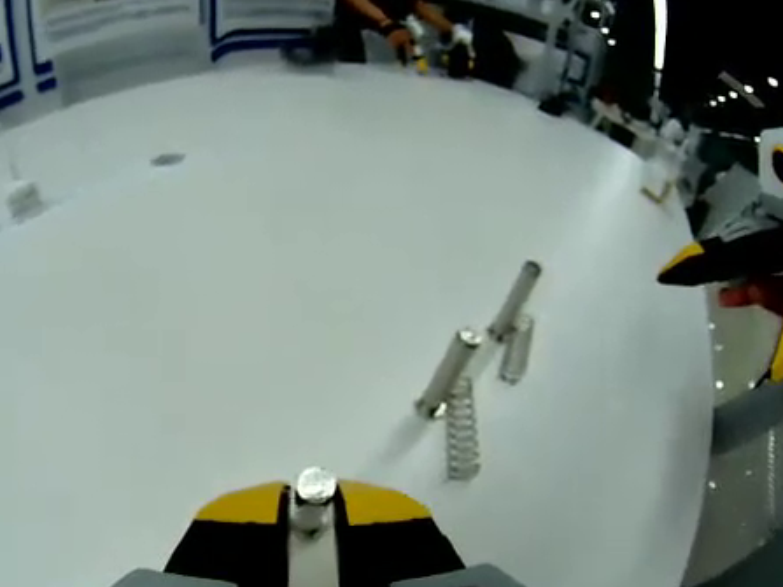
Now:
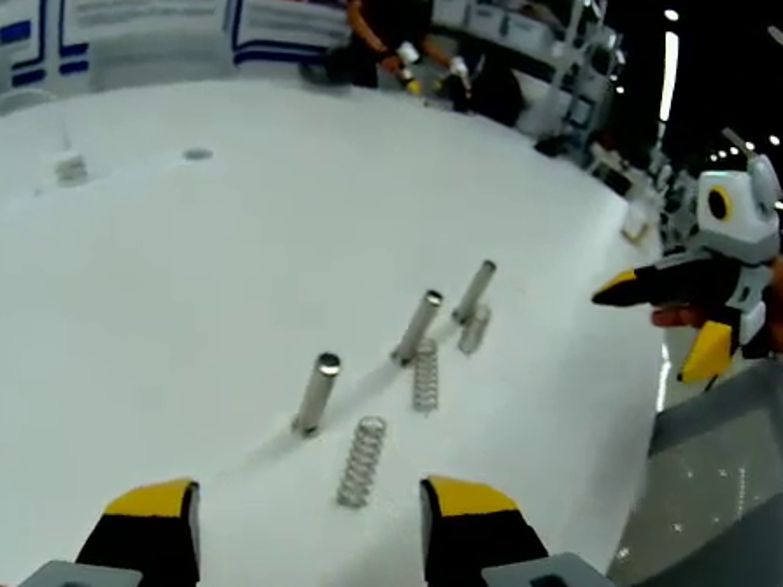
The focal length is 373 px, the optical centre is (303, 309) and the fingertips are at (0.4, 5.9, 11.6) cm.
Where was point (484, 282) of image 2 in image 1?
[527, 288]
